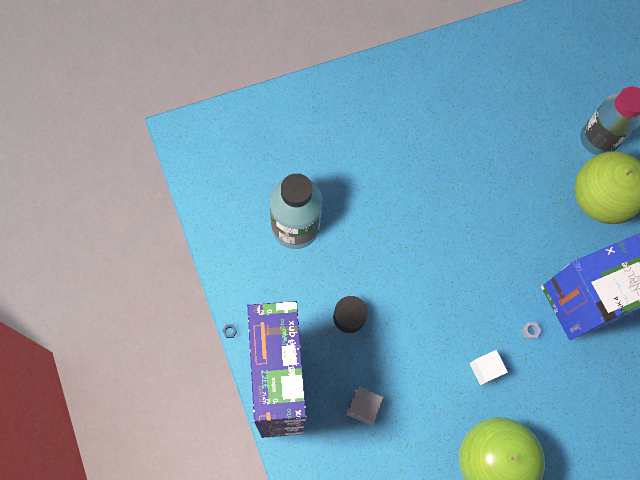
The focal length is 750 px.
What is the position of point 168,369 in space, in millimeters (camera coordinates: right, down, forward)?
(-324, 277, 1612)

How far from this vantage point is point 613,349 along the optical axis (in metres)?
0.789

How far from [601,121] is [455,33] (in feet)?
0.678

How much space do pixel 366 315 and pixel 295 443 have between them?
0.145 m

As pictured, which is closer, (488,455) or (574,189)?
(488,455)

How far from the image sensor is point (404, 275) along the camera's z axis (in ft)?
2.641

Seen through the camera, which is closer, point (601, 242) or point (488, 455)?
point (488, 455)

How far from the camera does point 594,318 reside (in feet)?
2.355

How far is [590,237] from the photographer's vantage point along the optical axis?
0.827 meters

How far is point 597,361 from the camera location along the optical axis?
0.784 metres

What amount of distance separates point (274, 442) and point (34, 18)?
4.945 feet

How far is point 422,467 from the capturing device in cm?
74.3

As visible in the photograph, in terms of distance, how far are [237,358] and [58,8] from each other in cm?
143.3

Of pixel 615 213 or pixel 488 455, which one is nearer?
pixel 488 455

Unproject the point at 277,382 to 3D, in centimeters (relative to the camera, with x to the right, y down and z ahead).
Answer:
(-3.3, 11.0, 58.1)

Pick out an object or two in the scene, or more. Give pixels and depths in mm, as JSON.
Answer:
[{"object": "cap", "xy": [350, 314], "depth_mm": 764}, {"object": "bottle", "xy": [295, 211], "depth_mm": 726}]

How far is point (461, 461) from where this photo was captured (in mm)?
706

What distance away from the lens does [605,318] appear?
0.700 metres
